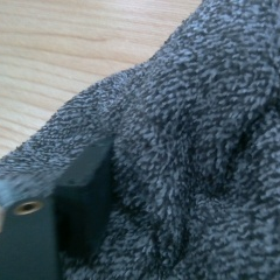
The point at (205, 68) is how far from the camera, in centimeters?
Looks like 7.1 centimeters.
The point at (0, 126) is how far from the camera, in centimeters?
Looks like 13.8 centimeters.
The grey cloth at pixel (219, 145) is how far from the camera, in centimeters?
Looks like 7.2 centimeters.
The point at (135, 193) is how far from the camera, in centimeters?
Looks like 7.9 centimeters.
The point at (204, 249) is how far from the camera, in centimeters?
Looks like 6.7 centimeters.
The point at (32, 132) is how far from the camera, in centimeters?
Looks like 13.4 centimeters.
